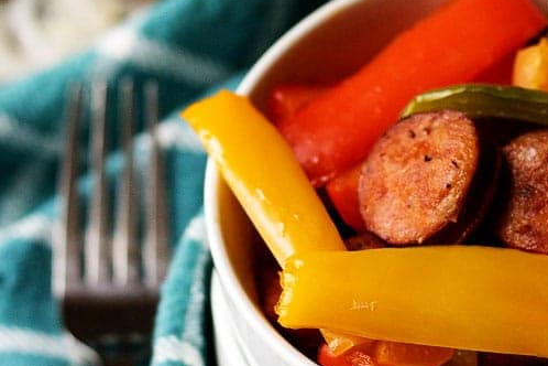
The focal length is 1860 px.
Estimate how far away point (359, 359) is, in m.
0.323
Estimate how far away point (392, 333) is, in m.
0.313
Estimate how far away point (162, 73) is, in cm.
49.2
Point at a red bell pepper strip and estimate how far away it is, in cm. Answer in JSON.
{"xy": [413, 73], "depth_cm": 36.2}
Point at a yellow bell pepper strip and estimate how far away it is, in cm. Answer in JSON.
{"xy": [452, 299], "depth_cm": 31.3}
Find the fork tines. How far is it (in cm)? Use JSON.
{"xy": [137, 205], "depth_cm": 43.4}
